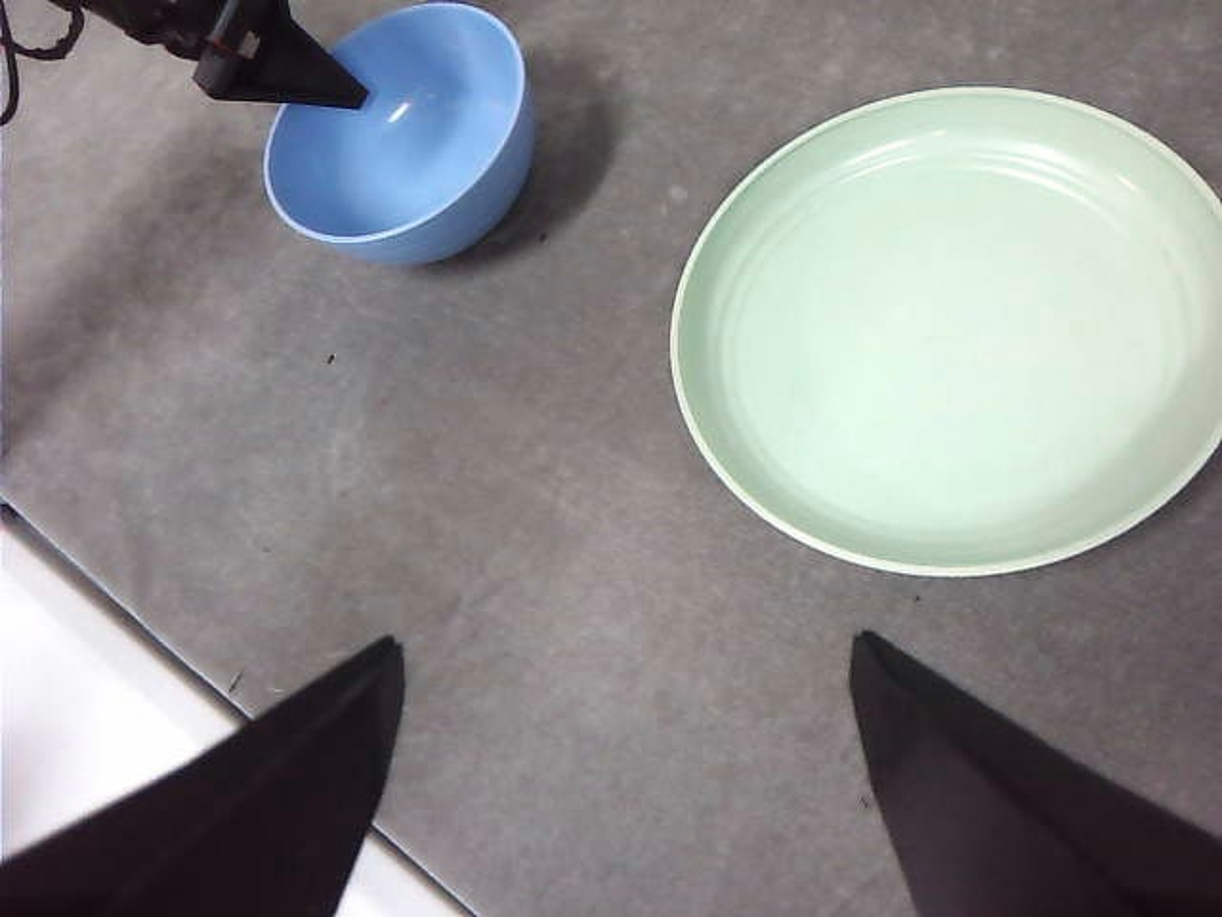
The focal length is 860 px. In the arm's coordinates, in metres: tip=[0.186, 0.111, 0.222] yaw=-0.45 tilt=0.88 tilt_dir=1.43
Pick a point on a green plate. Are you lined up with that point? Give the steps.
Green plate: pixel (948, 325)
Going straight down, the gripper lands at: (824, 788)
Gap right in the picture ≈ 0.064 m
Gap up in the picture ≈ 0.169 m
Picture right, in the arm's axes = (cos(yaw), sin(yaw)) = (cos(-0.45), sin(-0.45)) = (0.900, -0.435)
Picture up, in the arm's axes = (-sin(yaw), cos(yaw)) = (0.435, 0.900)
Move = gap right * picture right + gap up * picture up = 0.064 * (0.900, -0.435) + 0.169 * (0.435, 0.900) = (0.131, 0.124) m
New position = tip + move = (0.186, 0.111) + (0.131, 0.124) = (0.317, 0.235) m
Length of the move = sqrt(0.131^2 + 0.124^2) = 0.180 m
Lined up (within 0.02 m)? 0.180 >= 0.02, so no
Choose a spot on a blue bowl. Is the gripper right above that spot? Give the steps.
Blue bowl: pixel (401, 180)
Going straight down, the gripper lands at: (824, 788)
Gap right in the picture ≈ -0.184 m
Gap up in the picture ≈ 0.293 m
Picture right, in the arm's axes = (cos(yaw), sin(yaw)) = (cos(-0.45), sin(-0.45)) = (0.900, -0.435)
Picture up, in the arm's axes = (-sin(yaw), cos(yaw)) = (0.435, 0.900)
Move = gap right * picture right + gap up * picture up = -0.184 * (0.900, -0.435) + 0.293 * (0.435, 0.900) = (-0.038, 0.344) m
New position = tip + move = (0.186, 0.111) + (-0.038, 0.344) = (0.148, 0.455) m
Length of the move = sqrt((-0.038)^2 + 0.344^2) = 0.346 m
Lined up (within 0.02 m)? 0.346 >= 0.02, so no
